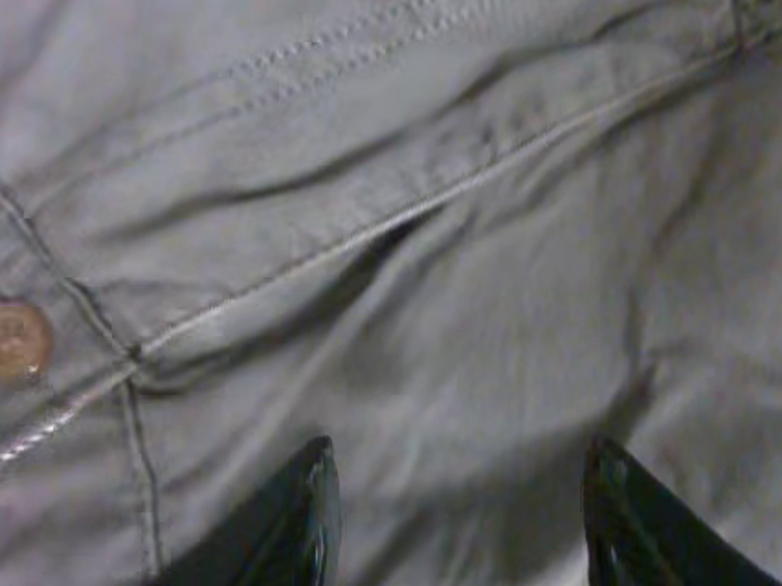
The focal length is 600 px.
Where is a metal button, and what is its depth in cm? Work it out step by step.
Pixel: (13, 331)
Endpoints: (13, 304), (13, 379)
Size in the image = 379 − 304 = 75 px
True size ≈ 1.6 cm
Depth = focal length × true size / size in the image = 600 × 1.6 / 75 = 12.8 cm
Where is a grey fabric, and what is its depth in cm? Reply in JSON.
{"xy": [461, 197], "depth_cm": 14.8}
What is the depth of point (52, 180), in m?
0.13
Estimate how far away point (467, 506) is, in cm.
14.4
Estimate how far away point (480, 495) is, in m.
0.14
